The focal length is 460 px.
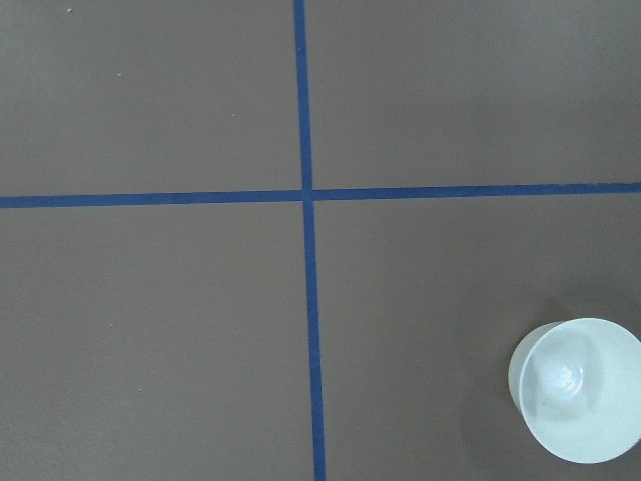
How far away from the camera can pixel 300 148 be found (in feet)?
1.33

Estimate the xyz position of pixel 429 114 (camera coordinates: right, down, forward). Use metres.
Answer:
(0.095, -0.112, 0.409)

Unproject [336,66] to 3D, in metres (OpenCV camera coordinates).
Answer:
(0.013, -0.153, 0.405)

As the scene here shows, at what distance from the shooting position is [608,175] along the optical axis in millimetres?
415

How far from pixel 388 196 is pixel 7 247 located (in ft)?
1.09

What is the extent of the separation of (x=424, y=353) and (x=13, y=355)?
1.171 feet

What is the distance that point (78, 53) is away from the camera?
1.303 ft

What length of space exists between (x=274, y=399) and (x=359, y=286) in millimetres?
124

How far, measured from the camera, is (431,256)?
41.1cm

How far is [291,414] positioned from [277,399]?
18 millimetres

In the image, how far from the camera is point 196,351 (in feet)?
1.33

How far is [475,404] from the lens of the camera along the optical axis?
0.41 meters

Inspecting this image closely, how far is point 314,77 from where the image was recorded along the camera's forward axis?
1.327 feet

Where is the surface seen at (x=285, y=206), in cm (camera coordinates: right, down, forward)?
(-3.0, -3.1, 40.6)

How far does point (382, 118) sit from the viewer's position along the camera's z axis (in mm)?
407

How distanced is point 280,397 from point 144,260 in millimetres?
168

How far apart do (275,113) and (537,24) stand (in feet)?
0.80

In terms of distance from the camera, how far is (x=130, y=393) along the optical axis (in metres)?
0.40
